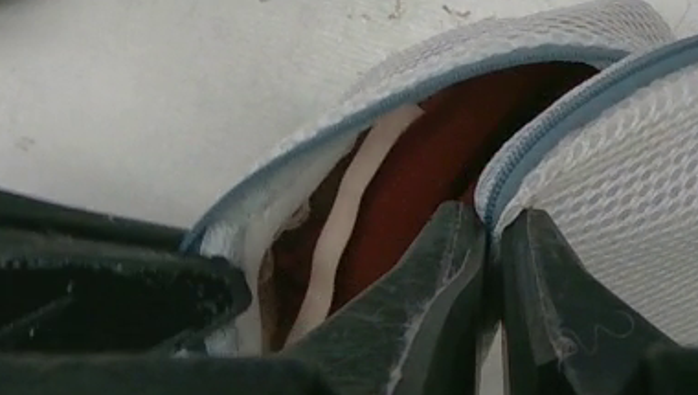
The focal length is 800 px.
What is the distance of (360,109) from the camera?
0.619 feet

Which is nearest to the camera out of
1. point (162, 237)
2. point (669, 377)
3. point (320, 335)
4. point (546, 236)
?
point (669, 377)

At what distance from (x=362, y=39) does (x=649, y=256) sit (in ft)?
0.687

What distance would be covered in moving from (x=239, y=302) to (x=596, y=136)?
3.76 inches

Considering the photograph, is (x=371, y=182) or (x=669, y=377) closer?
(x=669, y=377)

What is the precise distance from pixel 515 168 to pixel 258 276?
8.5cm

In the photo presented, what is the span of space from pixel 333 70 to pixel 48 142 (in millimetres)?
134

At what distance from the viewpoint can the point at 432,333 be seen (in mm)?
86

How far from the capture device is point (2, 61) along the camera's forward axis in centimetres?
39.7

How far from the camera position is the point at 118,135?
37.7 centimetres

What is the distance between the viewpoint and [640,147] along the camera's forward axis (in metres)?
0.149

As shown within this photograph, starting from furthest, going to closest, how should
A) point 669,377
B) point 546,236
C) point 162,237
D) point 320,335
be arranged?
point 162,237 > point 546,236 > point 320,335 > point 669,377

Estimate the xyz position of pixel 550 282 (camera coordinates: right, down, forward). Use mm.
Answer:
(25, 11, 99)

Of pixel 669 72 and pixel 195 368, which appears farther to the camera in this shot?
pixel 669 72

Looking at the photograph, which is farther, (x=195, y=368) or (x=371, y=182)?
(x=371, y=182)

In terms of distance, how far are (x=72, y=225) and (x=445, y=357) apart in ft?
0.415

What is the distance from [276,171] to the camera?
195 millimetres

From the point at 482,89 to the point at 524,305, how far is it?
99mm

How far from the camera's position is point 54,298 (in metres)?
0.183

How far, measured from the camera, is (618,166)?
150 mm

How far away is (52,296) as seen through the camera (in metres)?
0.183

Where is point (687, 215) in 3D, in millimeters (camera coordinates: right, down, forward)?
(71, 4, 160)

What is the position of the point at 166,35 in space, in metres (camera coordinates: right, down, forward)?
(-0.080, -0.073, 0.375)
